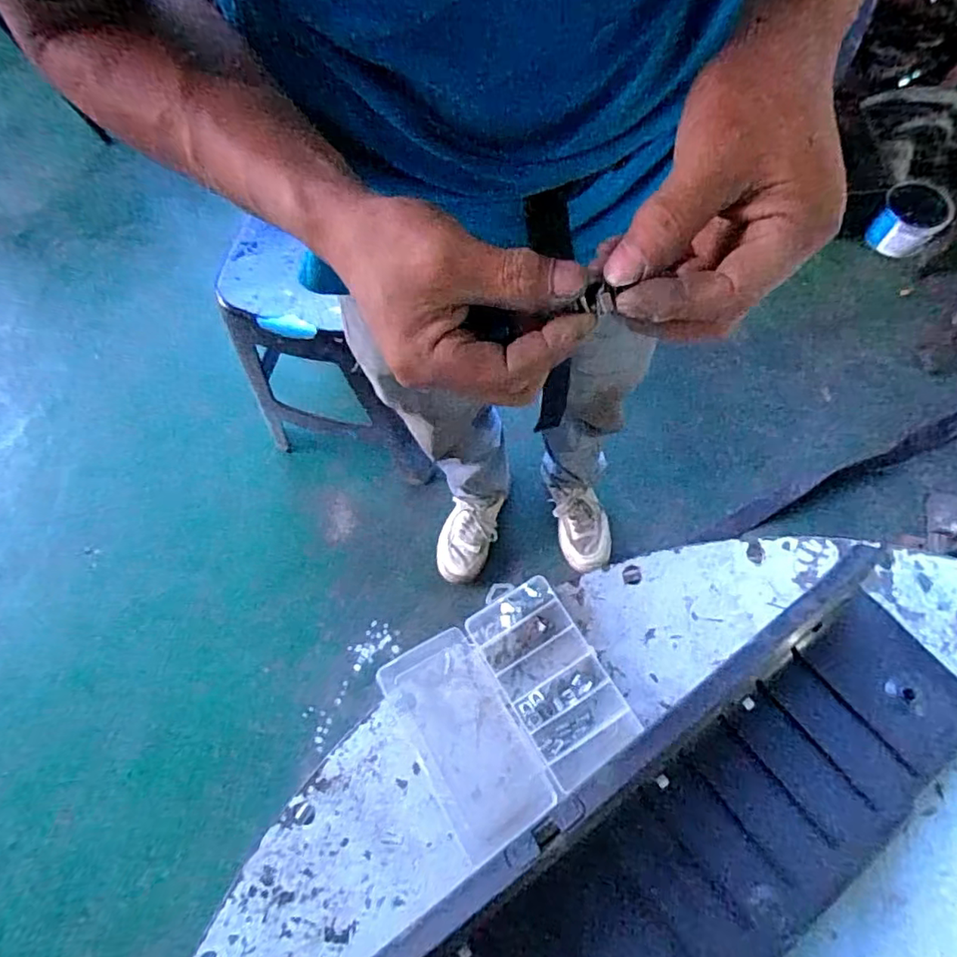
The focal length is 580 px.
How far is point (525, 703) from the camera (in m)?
0.602
